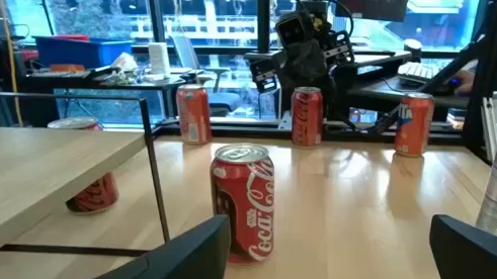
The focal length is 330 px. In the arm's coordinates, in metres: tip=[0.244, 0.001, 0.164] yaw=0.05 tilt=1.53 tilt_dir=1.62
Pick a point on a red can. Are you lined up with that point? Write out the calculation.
Red can: pixel (241, 172)
Where the gripper would land if lowered vertically: below the image
Offset right in the image ≈ -0.060 m
Offset up in the image ≈ 0.193 m
Image right, in the arm's axes = (cos(yaw), sin(yaw)) = (cos(0.05), sin(0.05)) = (0.999, 0.050)
Image up, in the arm's axes = (-sin(yaw), cos(yaw)) = (-0.050, 0.999)
Move = offset right × image right + offset up × image up = -0.060 × (0.999, 0.050) + 0.193 × (-0.050, 0.999) = (-0.070, 0.190) m
New position = tip + move = (0.244, 0.001) + (-0.070, 0.190) = (0.174, 0.191) m
Distance to move = √((-0.070)² + 0.190²) = 0.202 m
Lined up (within 0.02 m)? 0.202 ≥ 0.02, so no
